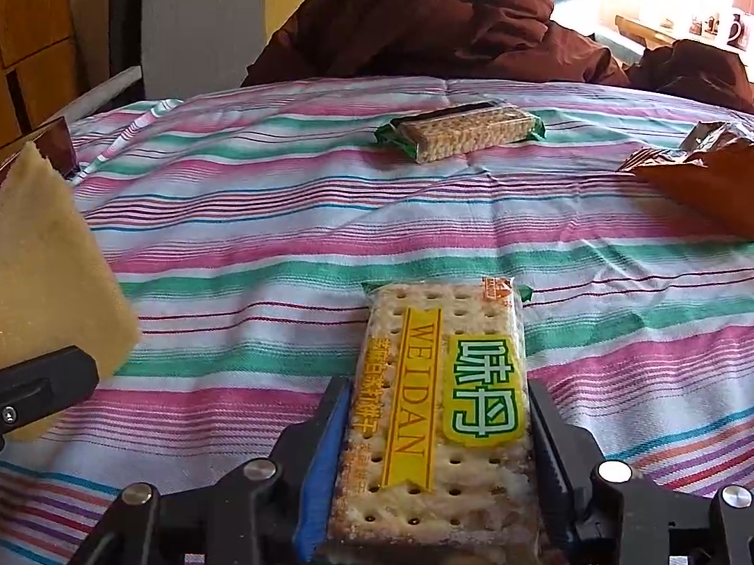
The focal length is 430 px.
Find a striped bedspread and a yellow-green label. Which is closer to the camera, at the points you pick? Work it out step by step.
Striped bedspread: at (296, 218), depth ≈ 20.7 cm
Yellow-green label: at (485, 410), depth ≈ 10.2 cm
Comparison: 10.2 < 20.7
Closer: yellow-green label
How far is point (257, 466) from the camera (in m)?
0.075
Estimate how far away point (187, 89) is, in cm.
87.0
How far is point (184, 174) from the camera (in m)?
0.243
